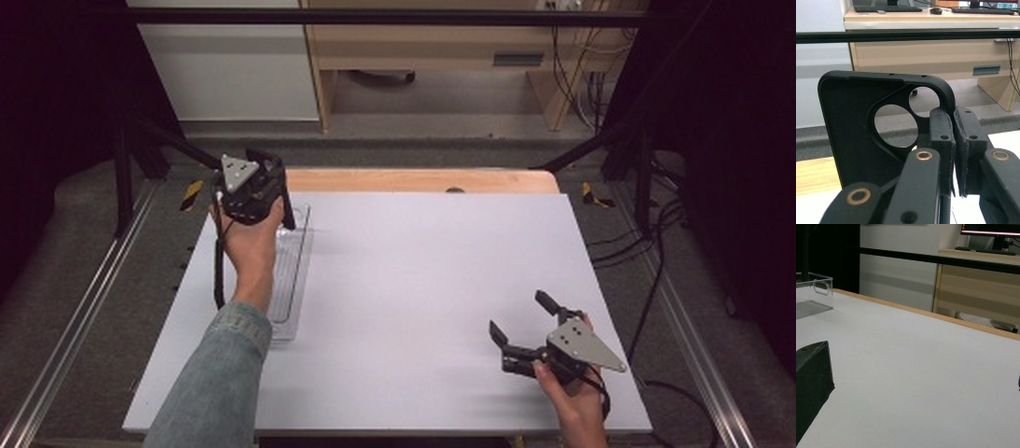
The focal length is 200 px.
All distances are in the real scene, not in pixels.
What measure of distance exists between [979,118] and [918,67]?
654 mm

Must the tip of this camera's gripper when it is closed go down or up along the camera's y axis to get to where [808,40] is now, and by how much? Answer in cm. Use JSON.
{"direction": "up", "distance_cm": 29.6}

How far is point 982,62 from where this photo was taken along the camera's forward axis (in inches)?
54.68

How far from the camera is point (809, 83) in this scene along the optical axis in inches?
49.35

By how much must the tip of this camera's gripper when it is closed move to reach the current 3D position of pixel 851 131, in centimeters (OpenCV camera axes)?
(-5.9, 0.6, 2.8)

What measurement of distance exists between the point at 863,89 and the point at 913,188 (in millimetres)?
81

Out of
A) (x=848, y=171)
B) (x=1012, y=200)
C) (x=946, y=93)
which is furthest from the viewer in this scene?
(x=848, y=171)

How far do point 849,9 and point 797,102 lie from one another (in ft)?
2.207

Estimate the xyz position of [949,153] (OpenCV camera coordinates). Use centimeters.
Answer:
(1.7, 1.7, 7.9)

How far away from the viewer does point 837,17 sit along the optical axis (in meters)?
1.091

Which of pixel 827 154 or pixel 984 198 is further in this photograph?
pixel 827 154

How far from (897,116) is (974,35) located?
90.8cm

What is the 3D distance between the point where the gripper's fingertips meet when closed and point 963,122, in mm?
19

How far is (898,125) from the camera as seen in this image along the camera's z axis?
5.071 ft

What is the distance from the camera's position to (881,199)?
57 millimetres

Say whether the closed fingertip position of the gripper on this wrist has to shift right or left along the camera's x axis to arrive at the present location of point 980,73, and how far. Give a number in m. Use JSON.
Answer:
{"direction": "right", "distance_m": 0.513}

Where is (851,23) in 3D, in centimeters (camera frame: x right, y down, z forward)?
(-29.8, -47.7, 111.2)

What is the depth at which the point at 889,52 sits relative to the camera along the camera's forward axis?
4.152 feet

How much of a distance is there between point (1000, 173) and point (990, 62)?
1501 mm

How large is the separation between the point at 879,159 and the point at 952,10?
148.3 cm

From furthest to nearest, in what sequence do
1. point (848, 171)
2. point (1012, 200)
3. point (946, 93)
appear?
point (848, 171), point (946, 93), point (1012, 200)

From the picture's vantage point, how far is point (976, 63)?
139.4cm

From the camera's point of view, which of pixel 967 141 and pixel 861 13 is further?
pixel 861 13

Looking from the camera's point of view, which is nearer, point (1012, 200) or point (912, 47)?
point (1012, 200)

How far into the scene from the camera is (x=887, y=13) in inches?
49.90

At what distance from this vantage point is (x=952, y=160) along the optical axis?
0.264 ft

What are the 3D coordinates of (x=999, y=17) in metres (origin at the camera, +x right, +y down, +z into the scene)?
(0.588, -0.614, 1.242)
